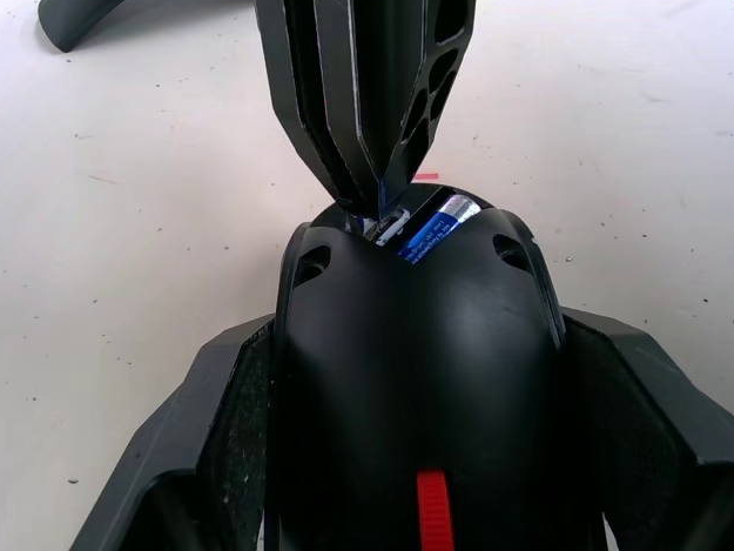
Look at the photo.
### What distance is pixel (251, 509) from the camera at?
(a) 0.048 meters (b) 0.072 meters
(b)

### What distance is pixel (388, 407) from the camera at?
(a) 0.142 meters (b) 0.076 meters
(b)

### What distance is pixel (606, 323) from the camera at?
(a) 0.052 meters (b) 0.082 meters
(b)

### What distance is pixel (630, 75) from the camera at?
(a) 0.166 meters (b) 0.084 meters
(a)

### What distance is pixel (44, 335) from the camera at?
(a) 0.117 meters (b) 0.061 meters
(a)

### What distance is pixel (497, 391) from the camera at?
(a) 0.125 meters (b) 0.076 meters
(b)

